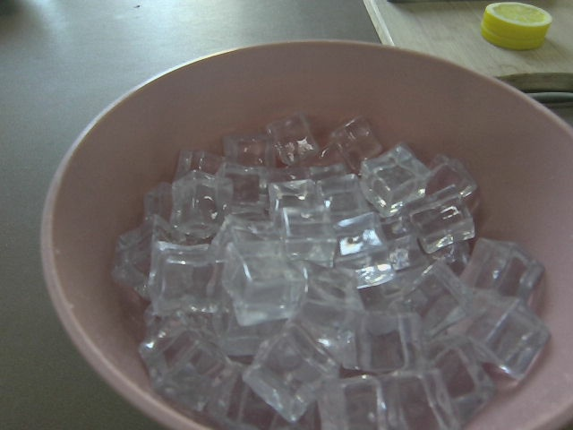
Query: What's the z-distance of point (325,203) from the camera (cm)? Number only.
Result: 19.0
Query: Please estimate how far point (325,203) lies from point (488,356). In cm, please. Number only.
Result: 8.8
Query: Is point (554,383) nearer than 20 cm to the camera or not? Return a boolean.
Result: True
